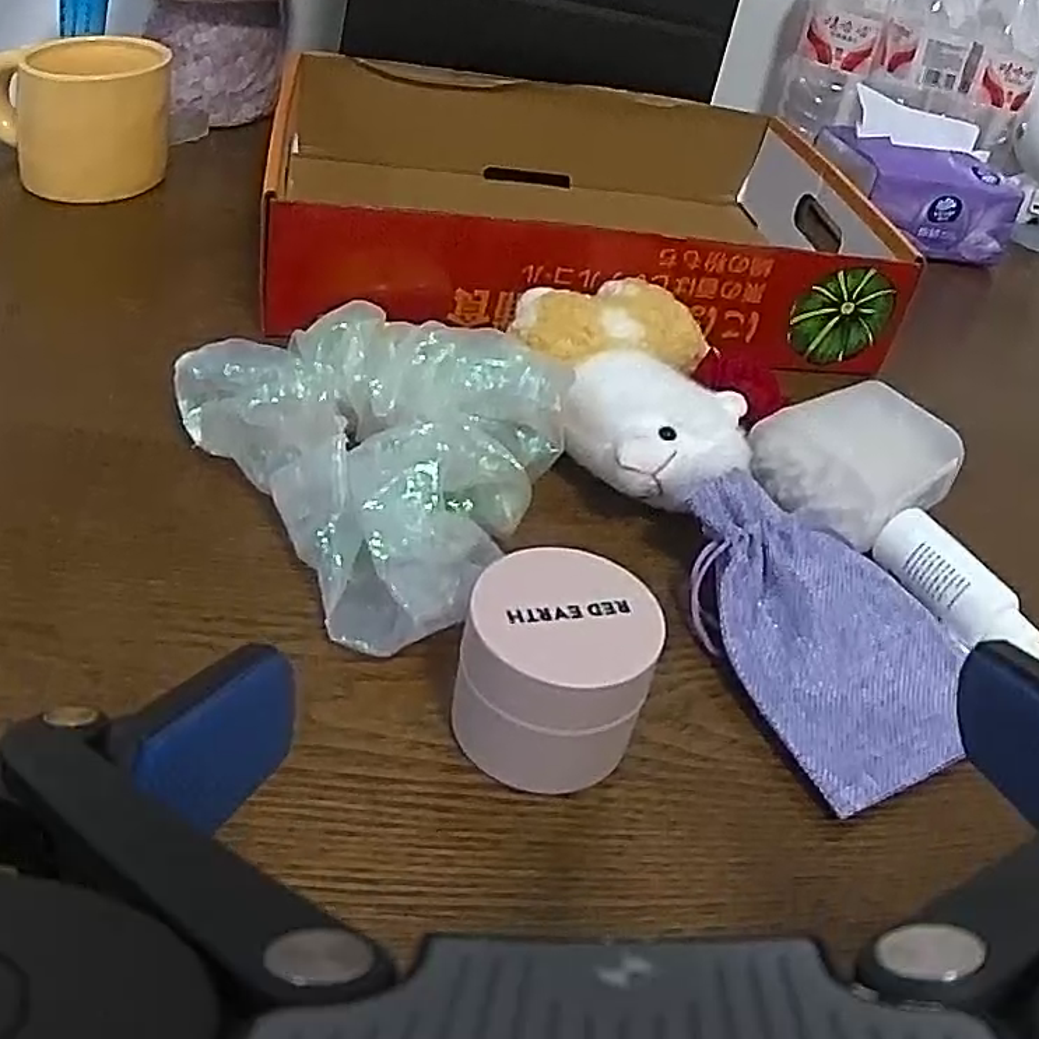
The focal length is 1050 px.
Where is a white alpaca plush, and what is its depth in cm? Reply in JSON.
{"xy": [649, 431], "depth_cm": 39.3}
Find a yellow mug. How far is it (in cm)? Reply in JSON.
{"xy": [90, 115], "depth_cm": 51.5}
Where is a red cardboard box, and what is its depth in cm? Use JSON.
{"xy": [361, 223], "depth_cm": 44.3}
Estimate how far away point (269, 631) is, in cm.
32.2
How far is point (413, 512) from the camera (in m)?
0.329
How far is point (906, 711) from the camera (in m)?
0.348
